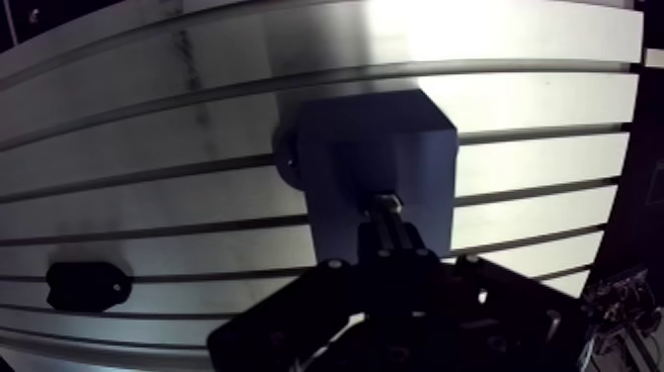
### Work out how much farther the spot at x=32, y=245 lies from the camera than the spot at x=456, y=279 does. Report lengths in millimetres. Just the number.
185

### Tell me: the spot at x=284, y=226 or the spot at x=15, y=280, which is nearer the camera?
spot at x=284, y=226

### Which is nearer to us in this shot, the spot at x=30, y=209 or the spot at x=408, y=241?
spot at x=408, y=241

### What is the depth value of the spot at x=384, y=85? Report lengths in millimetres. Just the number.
224

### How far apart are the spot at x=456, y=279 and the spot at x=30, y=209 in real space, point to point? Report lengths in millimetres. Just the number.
348

